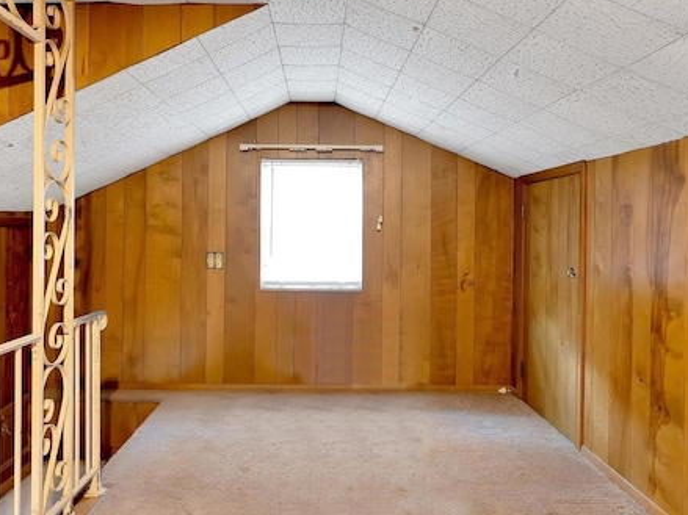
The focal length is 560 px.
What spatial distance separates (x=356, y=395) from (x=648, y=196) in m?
2.26

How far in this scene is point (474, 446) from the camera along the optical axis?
2992 mm

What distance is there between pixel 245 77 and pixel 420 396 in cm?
236

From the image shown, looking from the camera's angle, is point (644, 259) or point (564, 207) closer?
point (644, 259)

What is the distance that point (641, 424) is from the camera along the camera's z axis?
243cm

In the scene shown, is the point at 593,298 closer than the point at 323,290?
Yes

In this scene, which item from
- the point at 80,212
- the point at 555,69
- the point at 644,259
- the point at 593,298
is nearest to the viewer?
the point at 555,69

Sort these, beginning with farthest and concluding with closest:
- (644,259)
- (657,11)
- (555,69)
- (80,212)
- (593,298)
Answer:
1. (80,212)
2. (593,298)
3. (644,259)
4. (555,69)
5. (657,11)

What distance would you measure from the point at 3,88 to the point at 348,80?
5.74 feet

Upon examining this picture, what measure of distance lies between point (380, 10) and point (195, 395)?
2.77 meters

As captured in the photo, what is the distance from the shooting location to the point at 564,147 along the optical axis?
282 cm

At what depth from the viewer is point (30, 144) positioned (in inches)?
90.6

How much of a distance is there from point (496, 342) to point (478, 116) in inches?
69.5

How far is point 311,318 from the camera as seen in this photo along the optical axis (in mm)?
3940

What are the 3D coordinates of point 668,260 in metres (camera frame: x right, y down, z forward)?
(1.26, 0.01, 2.24)

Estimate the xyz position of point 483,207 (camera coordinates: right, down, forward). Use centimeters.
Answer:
(97, -36, 397)

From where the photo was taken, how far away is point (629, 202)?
2.52 meters

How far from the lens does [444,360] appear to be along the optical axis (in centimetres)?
400

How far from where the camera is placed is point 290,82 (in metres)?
3.26

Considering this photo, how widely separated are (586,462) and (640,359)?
0.69m

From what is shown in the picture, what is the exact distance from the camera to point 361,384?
13.1 ft

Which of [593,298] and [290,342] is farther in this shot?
[290,342]

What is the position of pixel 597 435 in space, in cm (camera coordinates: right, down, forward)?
(122, 86, 280)
